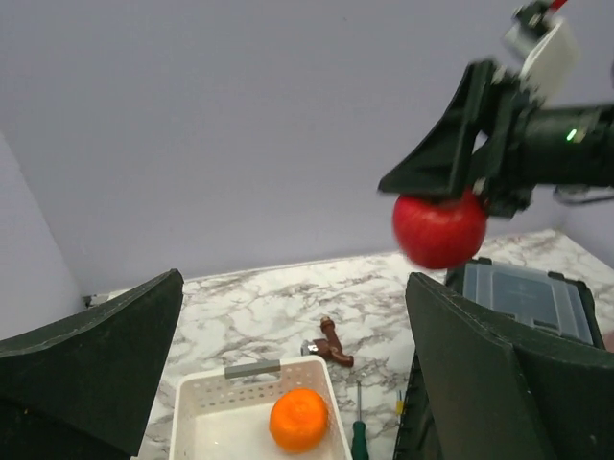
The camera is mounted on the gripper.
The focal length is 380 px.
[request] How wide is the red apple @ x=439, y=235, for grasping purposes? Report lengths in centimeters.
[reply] 7.2
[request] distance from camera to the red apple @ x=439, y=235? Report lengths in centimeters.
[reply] 29.7
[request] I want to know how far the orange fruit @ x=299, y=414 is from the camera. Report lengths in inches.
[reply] 19.7
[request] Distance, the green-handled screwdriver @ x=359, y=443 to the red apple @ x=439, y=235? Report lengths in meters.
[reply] 0.357
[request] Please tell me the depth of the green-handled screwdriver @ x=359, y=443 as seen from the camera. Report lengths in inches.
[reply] 20.1
